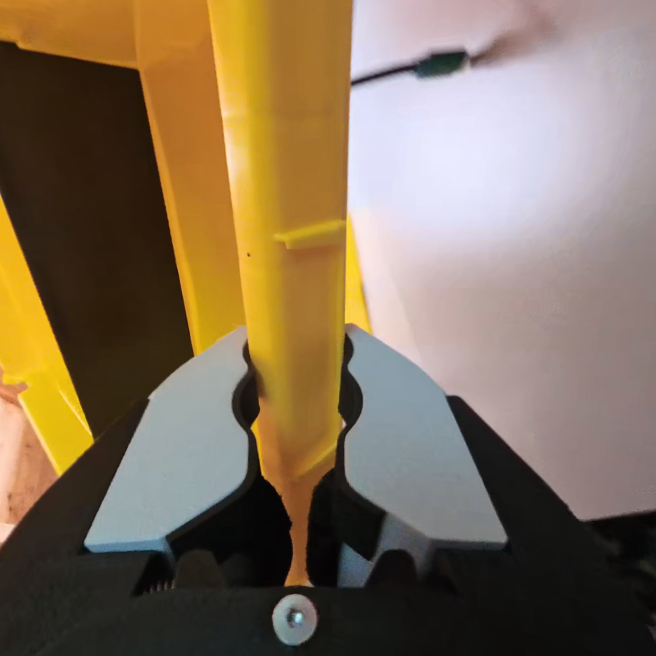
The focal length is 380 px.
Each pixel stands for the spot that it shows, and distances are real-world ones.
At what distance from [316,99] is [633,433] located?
0.188 m

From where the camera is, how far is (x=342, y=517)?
2.83 inches

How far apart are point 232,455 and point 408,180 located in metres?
0.371

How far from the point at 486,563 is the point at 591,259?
17.3cm

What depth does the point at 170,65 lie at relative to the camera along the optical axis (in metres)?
0.166

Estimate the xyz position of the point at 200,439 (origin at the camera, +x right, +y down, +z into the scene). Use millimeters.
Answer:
(-28, 24, 78)

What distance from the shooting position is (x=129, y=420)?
8.2 cm

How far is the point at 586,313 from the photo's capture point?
0.635 ft

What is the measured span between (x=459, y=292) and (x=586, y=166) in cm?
13.4

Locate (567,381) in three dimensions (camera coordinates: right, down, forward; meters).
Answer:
(0.124, 0.030, 0.209)

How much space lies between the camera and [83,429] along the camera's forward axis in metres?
0.261

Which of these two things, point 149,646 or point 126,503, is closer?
point 149,646

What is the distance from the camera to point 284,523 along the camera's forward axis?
4.69 inches

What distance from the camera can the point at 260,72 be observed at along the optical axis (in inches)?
3.01

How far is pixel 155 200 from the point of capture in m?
0.196

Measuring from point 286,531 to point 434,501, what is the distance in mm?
71

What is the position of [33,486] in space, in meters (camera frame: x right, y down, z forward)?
(-2.850, 1.538, 3.334)

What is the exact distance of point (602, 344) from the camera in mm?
186

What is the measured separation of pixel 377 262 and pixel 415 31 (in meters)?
0.243
